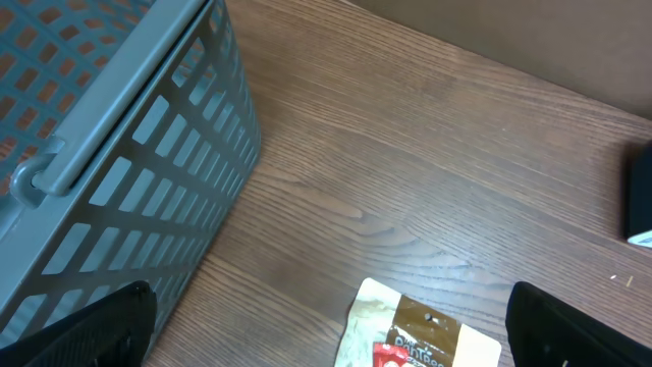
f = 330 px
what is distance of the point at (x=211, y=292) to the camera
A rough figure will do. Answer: 15in.
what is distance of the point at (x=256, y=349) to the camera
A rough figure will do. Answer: 14in.
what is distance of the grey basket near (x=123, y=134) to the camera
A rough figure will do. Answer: 6in.
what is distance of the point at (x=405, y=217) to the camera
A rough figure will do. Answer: 15in.
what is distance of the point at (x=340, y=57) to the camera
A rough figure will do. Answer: 18in.
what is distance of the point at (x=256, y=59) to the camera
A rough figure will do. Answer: 18in.
